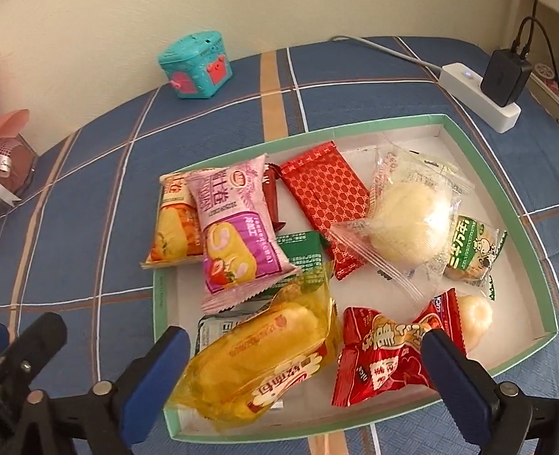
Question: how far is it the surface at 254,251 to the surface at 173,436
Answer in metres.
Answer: 0.144

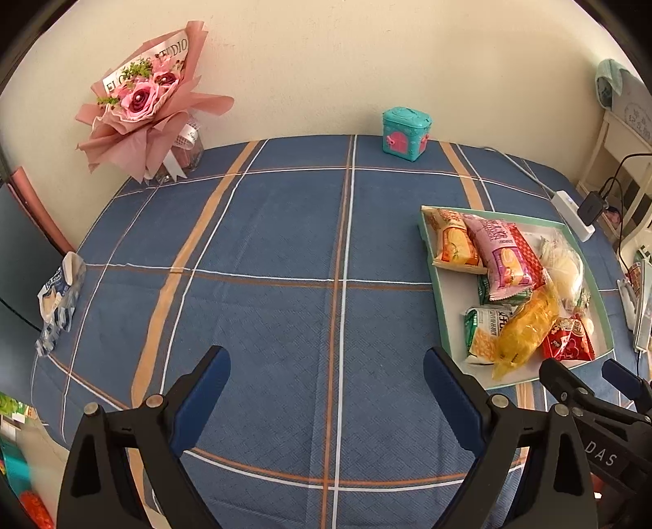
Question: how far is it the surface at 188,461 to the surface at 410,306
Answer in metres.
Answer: 0.292

